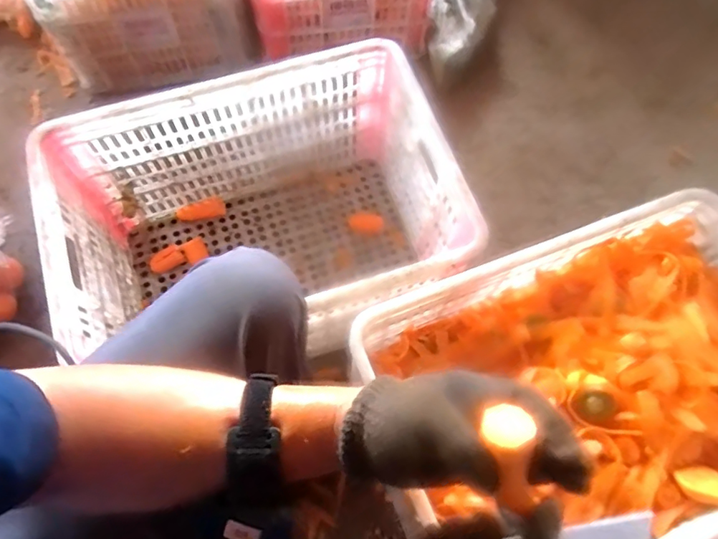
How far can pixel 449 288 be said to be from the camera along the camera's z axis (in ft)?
1.996

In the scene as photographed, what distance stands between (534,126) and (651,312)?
1.846ft

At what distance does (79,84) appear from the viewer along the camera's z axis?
1.000 meters

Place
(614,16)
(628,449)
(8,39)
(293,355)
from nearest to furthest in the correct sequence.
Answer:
1. (293,355)
2. (628,449)
3. (8,39)
4. (614,16)

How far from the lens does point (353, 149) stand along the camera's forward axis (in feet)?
3.076

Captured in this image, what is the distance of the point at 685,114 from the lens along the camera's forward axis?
1130 mm

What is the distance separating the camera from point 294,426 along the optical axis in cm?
36.0

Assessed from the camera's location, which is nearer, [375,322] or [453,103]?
[375,322]

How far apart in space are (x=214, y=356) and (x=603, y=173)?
90.9 centimetres

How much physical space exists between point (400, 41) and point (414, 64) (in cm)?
5.9

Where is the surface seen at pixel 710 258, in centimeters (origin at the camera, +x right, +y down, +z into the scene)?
(46.9, -1.5, 69.0)

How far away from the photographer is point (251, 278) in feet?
1.443

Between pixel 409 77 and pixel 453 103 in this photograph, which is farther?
pixel 453 103

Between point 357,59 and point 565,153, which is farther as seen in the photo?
point 565,153

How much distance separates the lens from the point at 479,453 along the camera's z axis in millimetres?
312

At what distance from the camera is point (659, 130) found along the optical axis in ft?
3.595

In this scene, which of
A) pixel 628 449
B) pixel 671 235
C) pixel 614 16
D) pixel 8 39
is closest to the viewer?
pixel 628 449

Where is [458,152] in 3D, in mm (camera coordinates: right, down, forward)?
(192, -226, 998)

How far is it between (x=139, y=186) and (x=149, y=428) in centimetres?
59.3

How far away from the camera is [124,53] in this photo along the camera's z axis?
97.6 centimetres

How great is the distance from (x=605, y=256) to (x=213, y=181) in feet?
2.089

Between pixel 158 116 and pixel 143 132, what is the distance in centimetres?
3.4

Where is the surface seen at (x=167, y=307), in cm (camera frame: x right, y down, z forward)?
(-15.8, 3.2, 42.6)
